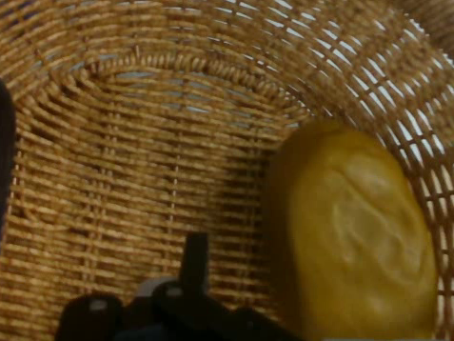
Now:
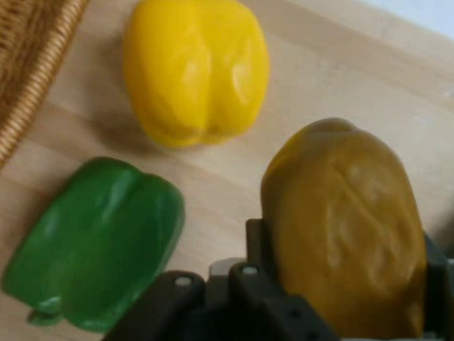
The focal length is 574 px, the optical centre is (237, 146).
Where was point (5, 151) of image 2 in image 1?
out of view
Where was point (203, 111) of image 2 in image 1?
out of view
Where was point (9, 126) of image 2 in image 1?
out of view
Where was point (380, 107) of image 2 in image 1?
out of view
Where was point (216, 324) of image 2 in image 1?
moved
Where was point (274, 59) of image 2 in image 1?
out of view
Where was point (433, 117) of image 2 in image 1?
out of view
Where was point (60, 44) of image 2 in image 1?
out of view
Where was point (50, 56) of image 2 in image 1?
out of view
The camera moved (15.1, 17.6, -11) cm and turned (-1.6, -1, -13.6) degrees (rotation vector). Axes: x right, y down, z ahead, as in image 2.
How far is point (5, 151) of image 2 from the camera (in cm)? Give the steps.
Match in image 1: out of view, so can't triangulate
Depth by eye ≈ 26.2 cm
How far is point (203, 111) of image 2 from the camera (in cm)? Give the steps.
Match in image 1: out of view, so can't triangulate
Depth by eye ≈ 28.0 cm
